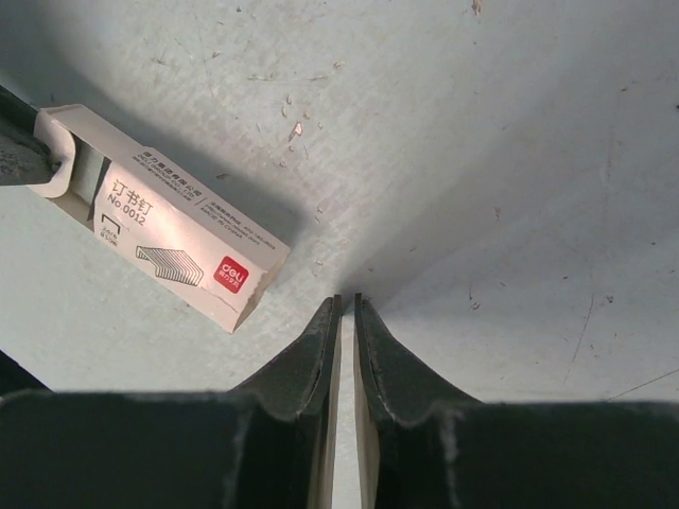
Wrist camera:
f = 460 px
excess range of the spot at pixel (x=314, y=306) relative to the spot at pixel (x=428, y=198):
1 inch
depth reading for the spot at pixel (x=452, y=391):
3 inches
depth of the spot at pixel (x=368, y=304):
5 inches
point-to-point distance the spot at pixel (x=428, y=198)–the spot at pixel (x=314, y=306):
2 inches
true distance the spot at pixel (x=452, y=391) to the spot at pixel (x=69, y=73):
5 inches
